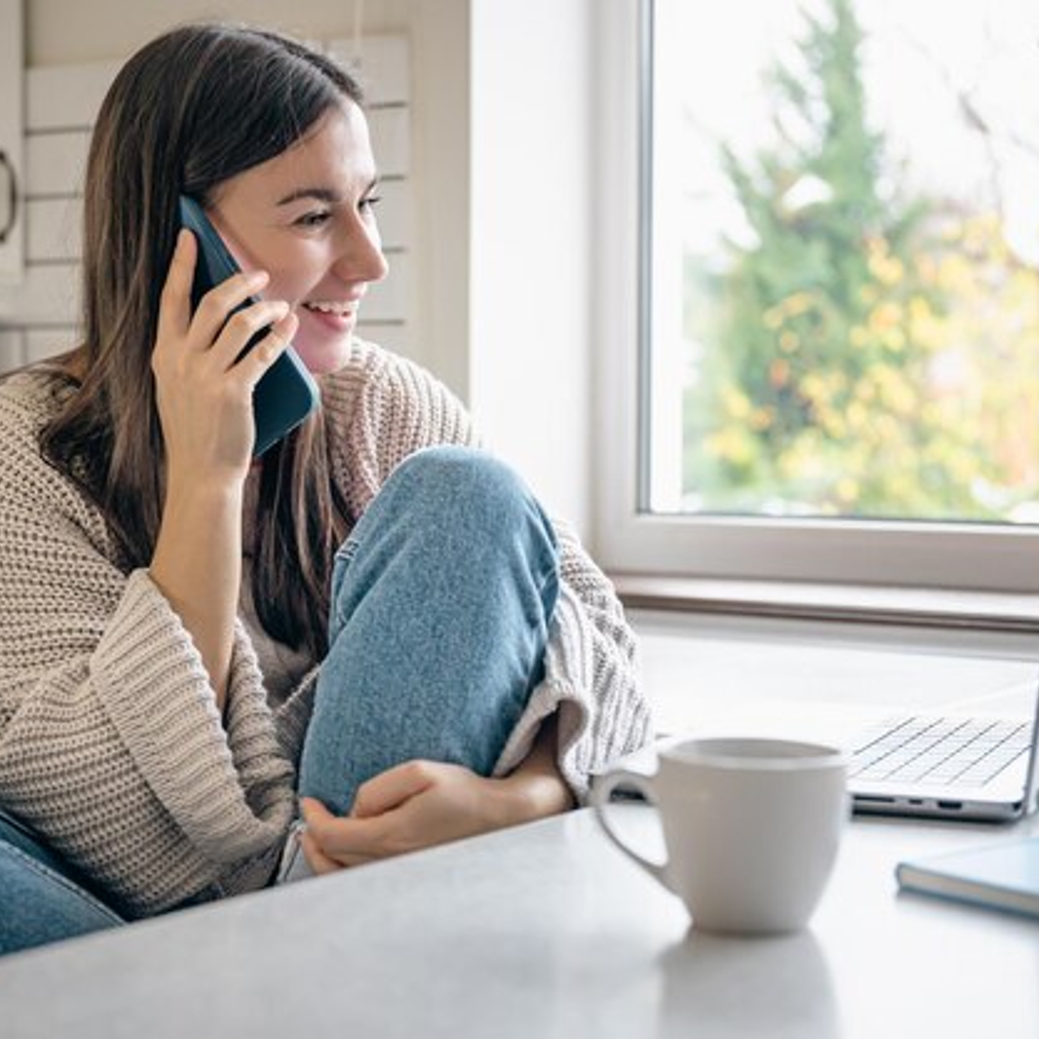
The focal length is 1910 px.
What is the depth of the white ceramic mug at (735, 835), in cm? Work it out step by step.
Edge pixels: (590, 806), (850, 806)
Real size ~ 10.1 cm
Size in pixels = 850 - 590 = 260 px
Distance from the camera = focal length * real size / size in pixels = 1910 * 10.1 / 260 = 74.2 cm
